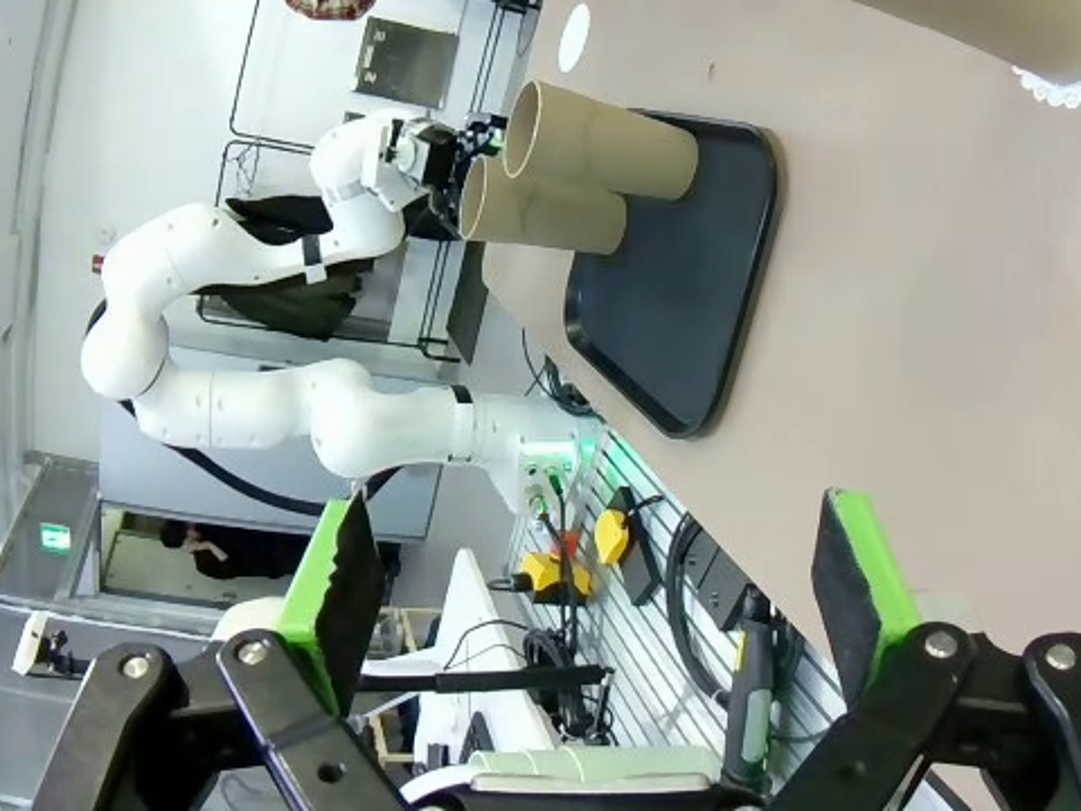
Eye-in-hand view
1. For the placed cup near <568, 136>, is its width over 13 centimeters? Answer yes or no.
No.
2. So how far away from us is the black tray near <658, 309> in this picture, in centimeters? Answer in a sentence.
The range from the camera to the black tray near <658, 309> is 74.6 centimeters.
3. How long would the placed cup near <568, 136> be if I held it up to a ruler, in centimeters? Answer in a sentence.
Physically, the placed cup near <568, 136> is about 17.1 centimeters in length.
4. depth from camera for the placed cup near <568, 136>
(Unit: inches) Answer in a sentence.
The camera is separated from the placed cup near <568, 136> by 25.8 inches.
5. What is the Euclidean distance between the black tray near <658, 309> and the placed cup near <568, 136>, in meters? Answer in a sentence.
The vector from the black tray near <658, 309> to the placed cup near <568, 136> has a length of 0.188 meters.
